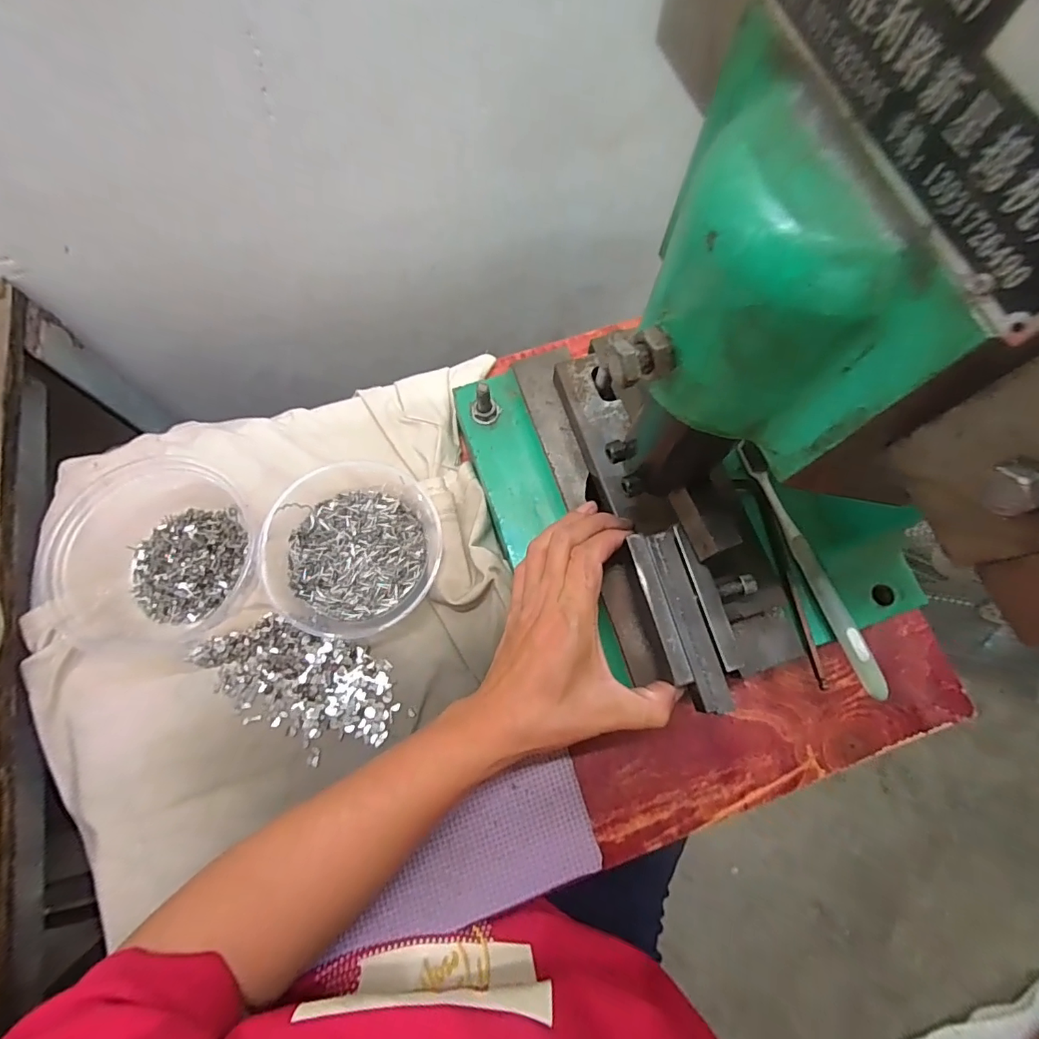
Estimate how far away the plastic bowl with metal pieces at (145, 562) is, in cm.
37.1
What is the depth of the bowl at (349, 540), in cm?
37.5
